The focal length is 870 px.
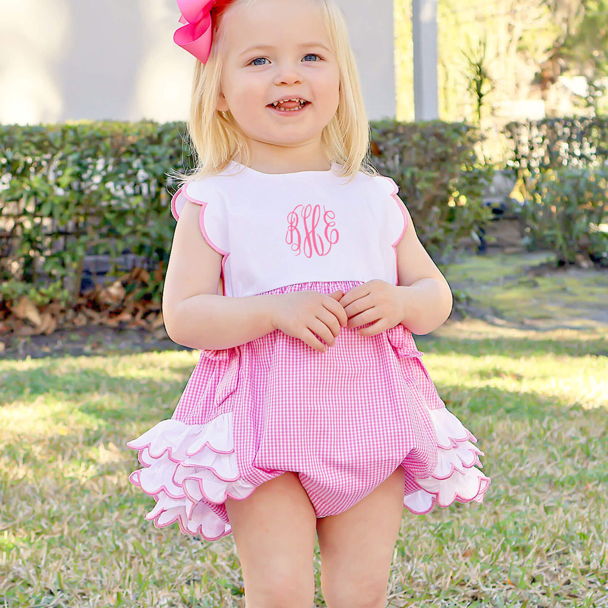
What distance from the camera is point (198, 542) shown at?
266 cm

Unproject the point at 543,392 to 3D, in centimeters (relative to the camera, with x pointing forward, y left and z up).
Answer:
(422, -116, -43)

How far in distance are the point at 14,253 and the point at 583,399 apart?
3557 mm

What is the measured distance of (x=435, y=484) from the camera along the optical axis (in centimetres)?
169

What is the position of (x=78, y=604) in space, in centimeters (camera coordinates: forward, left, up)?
(228, 59, -78)

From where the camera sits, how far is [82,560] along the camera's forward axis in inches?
98.3

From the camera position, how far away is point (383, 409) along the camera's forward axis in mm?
1556

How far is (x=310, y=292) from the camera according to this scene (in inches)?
58.7

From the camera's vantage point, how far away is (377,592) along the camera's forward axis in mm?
1611

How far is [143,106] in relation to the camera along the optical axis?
668cm

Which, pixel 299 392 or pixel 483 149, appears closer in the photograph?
pixel 299 392

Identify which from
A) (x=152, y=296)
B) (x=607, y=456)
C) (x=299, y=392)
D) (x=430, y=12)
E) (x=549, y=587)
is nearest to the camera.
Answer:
(x=299, y=392)

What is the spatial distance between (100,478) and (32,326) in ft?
9.52

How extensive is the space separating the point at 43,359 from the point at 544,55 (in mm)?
23238

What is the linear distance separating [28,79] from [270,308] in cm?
557

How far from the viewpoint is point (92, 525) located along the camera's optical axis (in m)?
2.74

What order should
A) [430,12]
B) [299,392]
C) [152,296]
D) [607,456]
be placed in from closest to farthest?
[299,392] → [607,456] → [152,296] → [430,12]

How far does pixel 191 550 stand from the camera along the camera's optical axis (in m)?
2.59

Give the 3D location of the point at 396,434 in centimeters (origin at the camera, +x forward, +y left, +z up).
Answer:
(154, -16, -23)

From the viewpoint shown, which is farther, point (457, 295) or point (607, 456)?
point (457, 295)

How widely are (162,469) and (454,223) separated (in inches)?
193

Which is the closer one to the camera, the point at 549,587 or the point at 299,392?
the point at 299,392

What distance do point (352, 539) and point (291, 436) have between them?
0.26 metres
